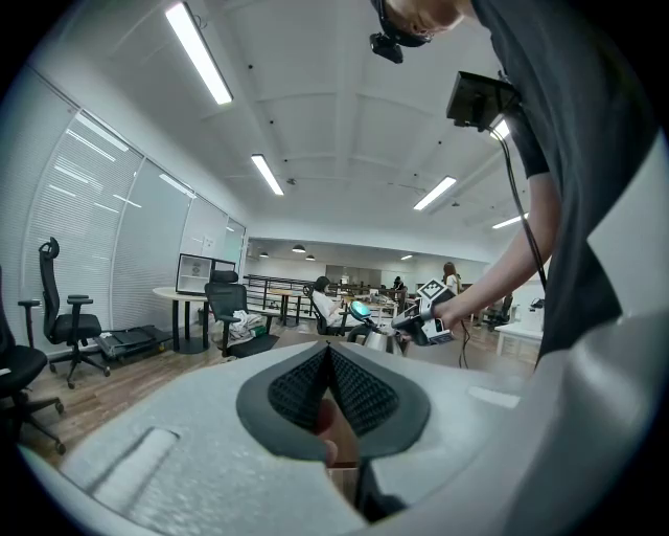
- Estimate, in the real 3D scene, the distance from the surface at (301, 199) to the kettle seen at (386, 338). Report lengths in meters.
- That's roughly 4.662m.
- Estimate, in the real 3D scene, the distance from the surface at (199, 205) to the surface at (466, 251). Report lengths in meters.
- That's roughly 7.134m.
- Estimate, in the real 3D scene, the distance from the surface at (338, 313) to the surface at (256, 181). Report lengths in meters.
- That's roughly 3.846m.
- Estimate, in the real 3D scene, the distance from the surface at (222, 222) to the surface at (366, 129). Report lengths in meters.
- That's roughly 3.495m.
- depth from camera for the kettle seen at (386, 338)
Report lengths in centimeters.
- Roughly 41.4cm.
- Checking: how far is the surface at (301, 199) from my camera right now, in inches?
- Approximately 173.9in.
